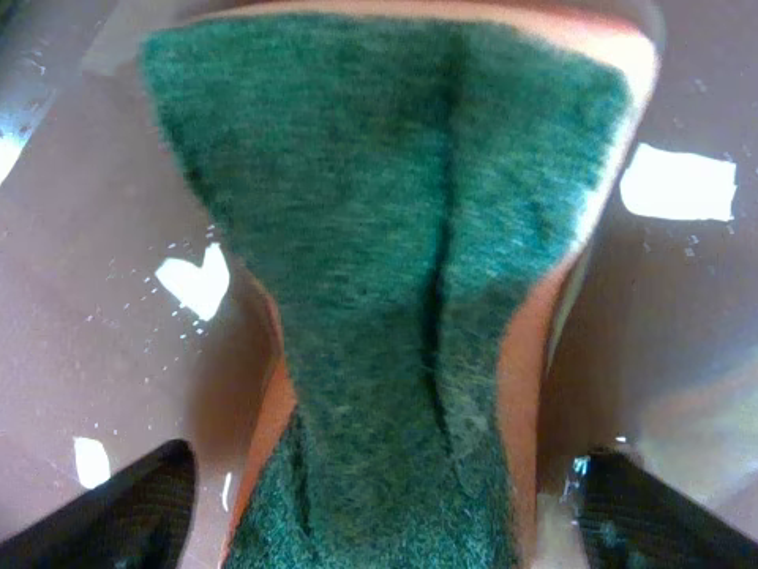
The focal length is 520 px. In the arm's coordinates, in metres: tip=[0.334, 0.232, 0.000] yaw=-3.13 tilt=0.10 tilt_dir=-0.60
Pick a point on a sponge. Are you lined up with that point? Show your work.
Sponge: at (390, 141)
Where the gripper would land: (383, 454)
Offset right in the image ~ 0.003 m
Offset up in the image ~ 0.062 m
Image right, in the arm's axes = (cos(yaw), sin(yaw)) = (cos(-3.13), sin(-3.13)) = (-1.000, -0.012)
Image up, in the arm's axes = (-sin(yaw), cos(yaw)) = (0.012, -1.000)
Move = offset right * image right + offset up * image up = 0.003 * (-1.000, -0.012) + 0.062 * (0.012, -1.000) = (-0.002, -0.062) m
Goal = tip + move = (0.334, 0.232) + (-0.002, -0.062) = (0.332, 0.170) m
Length of the move = sqrt((-0.002)**2 + (-0.062)**2) = 0.062 m
Lined up (within 0.02 m)? 0.062 >= 0.02, so no
